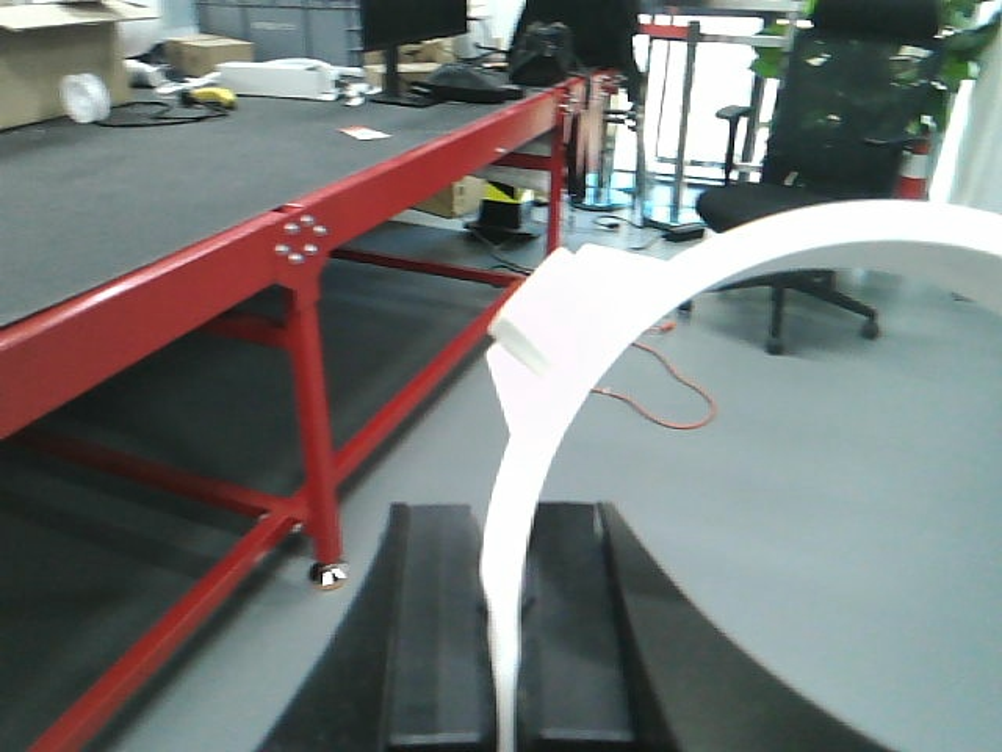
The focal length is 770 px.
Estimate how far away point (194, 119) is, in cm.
182.5
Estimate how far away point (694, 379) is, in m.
2.33
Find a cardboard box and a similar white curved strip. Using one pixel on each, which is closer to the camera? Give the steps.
Cardboard box: at (196, 54), depth: about 231.3 cm
Similar white curved strip: at (572, 353), depth: about 9.6 cm
Compare the depths: 9.6 < 231.3
Closer to the camera: similar white curved strip
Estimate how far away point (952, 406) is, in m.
2.17
